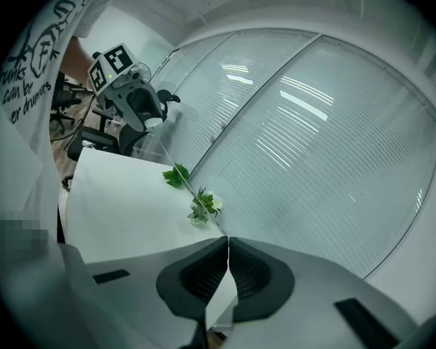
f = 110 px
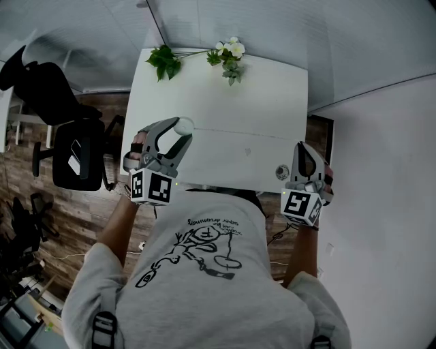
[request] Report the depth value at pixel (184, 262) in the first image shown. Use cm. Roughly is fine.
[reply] 6 cm from the camera.
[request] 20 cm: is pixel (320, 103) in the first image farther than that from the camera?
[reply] Yes.
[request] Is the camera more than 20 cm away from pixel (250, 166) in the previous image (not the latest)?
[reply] Yes.
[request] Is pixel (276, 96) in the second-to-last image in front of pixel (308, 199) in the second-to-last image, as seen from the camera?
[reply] No.
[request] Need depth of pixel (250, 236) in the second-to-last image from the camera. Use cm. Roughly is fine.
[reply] 51 cm or so.
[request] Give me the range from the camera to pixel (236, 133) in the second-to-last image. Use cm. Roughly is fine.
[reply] 66 cm from the camera.
